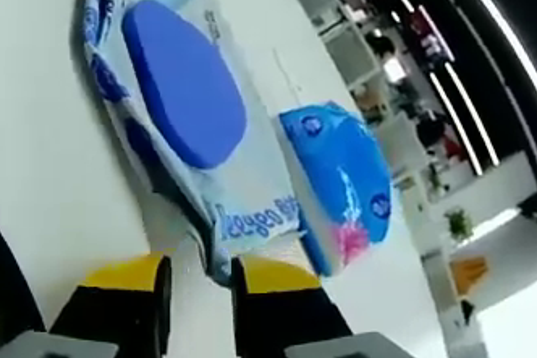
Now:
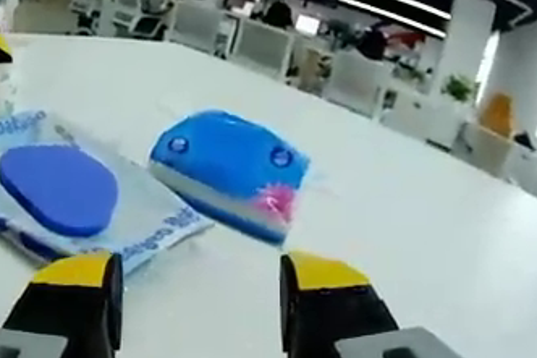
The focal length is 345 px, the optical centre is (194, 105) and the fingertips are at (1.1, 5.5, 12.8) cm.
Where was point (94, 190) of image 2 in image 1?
[221, 115]
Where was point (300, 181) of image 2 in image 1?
[380, 239]
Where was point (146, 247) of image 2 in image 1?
[255, 227]
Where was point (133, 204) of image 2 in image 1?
[248, 160]
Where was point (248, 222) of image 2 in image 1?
[316, 245]
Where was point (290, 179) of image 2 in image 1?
[374, 229]
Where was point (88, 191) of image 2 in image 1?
[214, 112]
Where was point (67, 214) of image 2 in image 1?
[184, 126]
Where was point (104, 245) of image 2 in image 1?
[213, 194]
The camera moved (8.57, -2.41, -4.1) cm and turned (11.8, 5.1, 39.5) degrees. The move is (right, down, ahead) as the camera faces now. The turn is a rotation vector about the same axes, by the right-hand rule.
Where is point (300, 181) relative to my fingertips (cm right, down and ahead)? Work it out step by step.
Same point in image 1: (380, 239)
Lens distortion: too large to triangulate
Depth by eye ≈ 27.5 cm
Right of the camera ≈ 8.9 cm
Down from the camera ≈ 6.3 cm
Offset = (right, down, depth) − fingertips = (8.9, 6.3, 27.5) − (1.1, 5.5, 12.8) = (7.8, 0.8, 14.7) cm
Would closing now pinch that exact spot? no
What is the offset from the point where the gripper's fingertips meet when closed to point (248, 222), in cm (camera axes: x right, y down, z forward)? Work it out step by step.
Same point in image 1: (316, 245)
Lens distortion: too large to triangulate
Depth by eye ≈ 26.6 cm
Right of the camera ≈ 4.4 cm
Down from the camera ≈ 9.5 cm
Offset = (right, down, depth) − fingertips = (4.4, 9.5, 26.6) − (1.1, 5.5, 12.8) = (3.3, 4.0, 13.8) cm
Would closing now pinch that exact spot? no
